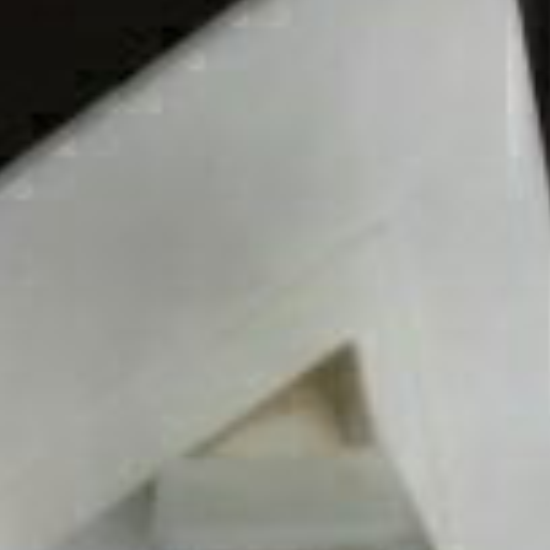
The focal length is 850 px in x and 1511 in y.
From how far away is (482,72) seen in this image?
109 mm

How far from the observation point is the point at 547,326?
0.112 metres

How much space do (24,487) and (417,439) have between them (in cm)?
5.2

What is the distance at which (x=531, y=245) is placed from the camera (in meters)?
0.111

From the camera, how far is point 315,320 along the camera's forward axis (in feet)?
0.362

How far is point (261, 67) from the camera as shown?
0.106m

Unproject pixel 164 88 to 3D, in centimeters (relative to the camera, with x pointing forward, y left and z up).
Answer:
(10.6, 1.4, 1.3)

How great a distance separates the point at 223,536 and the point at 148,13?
0.197 feet

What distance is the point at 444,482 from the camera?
0.114 metres

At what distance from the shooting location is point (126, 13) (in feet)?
0.431

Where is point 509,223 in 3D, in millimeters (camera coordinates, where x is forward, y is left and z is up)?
(111, -30, 4)

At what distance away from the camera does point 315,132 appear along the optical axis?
108 mm

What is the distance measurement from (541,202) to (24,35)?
0.252ft

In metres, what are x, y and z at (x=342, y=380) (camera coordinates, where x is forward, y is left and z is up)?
(0.119, -0.009, -0.008)

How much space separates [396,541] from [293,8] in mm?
41

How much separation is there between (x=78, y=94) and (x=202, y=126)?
0.111 feet

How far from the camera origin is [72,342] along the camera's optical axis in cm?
10.8

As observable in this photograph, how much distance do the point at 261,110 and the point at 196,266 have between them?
14mm
